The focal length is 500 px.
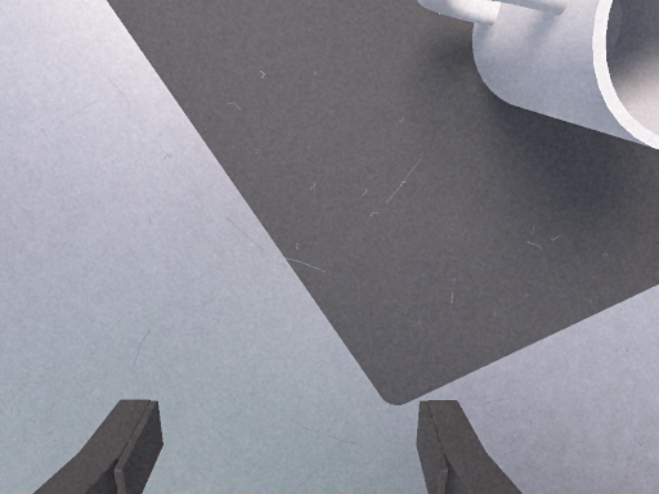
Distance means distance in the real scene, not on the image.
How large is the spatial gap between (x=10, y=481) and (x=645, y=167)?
0.411 meters

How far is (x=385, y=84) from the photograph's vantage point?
0.743ft

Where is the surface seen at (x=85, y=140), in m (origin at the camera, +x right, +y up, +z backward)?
(-0.117, 0.051, -0.237)

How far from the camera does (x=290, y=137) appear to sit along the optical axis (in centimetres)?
23.5

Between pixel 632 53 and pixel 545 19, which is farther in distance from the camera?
pixel 632 53

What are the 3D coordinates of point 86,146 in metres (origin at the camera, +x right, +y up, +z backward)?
(-0.117, 0.049, -0.238)

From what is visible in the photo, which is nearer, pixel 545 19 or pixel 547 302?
pixel 545 19

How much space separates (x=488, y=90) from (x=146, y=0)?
6.17 inches

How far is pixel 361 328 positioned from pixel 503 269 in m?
0.082

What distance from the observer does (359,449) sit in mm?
306

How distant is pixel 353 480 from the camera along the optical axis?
315 millimetres

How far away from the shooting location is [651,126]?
0.153 meters

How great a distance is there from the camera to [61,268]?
0.859ft

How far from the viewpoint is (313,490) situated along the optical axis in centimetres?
31.9

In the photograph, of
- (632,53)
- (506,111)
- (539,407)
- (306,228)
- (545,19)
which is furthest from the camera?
(539,407)

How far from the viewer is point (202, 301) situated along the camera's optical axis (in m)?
0.269

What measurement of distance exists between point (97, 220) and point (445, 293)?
185mm
